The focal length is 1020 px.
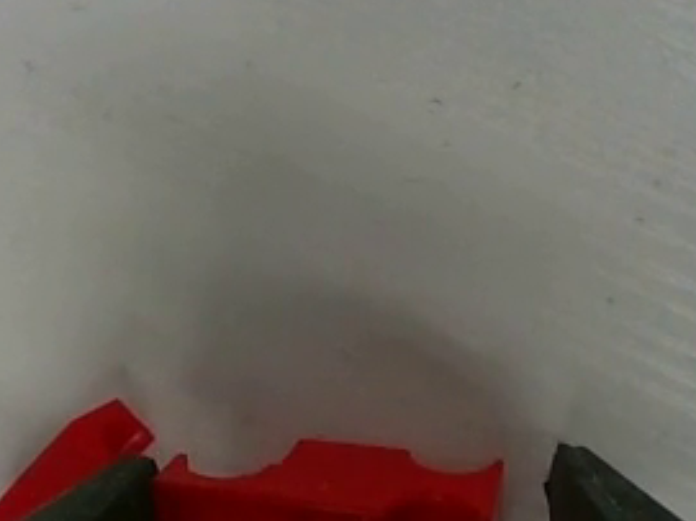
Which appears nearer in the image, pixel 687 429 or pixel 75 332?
pixel 687 429

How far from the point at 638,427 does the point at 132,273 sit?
81 mm

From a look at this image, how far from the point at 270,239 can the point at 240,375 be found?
22mm

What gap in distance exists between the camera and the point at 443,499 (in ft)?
0.444

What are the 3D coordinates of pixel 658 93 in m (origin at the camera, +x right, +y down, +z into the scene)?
(0.043, -0.023, 0.140)

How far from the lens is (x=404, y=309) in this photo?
15.2 cm

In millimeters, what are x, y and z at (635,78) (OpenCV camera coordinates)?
(40, -25, 141)

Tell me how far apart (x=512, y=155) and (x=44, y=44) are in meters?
0.075

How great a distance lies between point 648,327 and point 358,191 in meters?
0.047

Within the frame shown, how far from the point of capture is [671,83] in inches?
5.50

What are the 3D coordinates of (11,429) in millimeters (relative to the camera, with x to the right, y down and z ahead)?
(-57, 29, 171)

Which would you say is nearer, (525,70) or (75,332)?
(525,70)

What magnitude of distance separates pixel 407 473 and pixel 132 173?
6.3cm

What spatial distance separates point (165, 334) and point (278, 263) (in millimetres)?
22

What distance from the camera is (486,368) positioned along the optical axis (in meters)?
0.150

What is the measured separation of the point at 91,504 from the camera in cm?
12.2

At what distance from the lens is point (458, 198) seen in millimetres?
149

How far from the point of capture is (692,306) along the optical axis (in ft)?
0.465

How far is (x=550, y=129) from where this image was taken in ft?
0.474

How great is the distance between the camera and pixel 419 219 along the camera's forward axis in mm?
150
